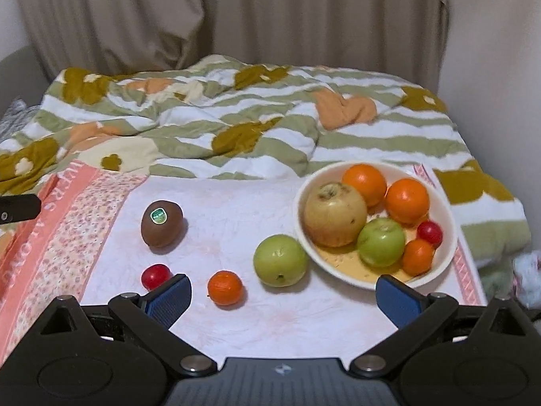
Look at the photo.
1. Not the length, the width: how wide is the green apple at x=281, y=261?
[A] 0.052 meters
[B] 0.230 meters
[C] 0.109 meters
[A]
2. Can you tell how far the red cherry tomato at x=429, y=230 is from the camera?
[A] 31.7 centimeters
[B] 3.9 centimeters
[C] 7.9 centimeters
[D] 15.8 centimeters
[A]
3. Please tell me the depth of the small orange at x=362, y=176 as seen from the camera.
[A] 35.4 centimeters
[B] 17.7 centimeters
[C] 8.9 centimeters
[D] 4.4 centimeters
[A]
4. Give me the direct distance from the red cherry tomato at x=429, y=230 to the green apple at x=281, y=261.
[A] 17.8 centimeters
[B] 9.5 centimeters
[A]
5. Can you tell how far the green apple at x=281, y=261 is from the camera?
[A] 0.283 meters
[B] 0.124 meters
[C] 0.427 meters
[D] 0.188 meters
[A]
